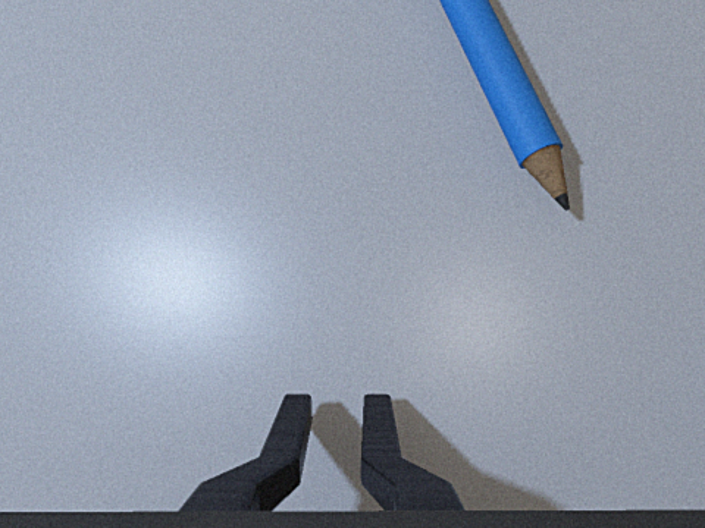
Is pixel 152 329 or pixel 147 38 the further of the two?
pixel 147 38

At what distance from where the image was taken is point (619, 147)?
14.5 cm

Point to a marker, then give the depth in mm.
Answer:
(510, 93), 143 mm

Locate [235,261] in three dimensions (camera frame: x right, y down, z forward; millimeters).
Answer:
(-35, -1, 164)

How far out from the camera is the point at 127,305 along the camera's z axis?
0.169 metres

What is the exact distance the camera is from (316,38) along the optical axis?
175 mm

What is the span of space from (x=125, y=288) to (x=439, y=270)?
0.098 metres

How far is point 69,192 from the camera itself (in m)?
0.183

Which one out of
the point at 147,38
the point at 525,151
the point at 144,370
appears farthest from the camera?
the point at 147,38

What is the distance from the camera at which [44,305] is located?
0.576 feet

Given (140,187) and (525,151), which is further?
(140,187)

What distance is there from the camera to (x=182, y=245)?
0.169 m

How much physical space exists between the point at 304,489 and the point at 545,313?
81mm

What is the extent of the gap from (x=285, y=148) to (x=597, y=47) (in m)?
0.099

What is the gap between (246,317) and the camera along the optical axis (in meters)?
0.159

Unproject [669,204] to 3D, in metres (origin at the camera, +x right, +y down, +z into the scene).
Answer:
(0.086, -0.016, 0.139)

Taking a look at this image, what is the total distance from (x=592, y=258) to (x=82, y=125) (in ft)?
0.558

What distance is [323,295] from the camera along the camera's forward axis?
0.510ft
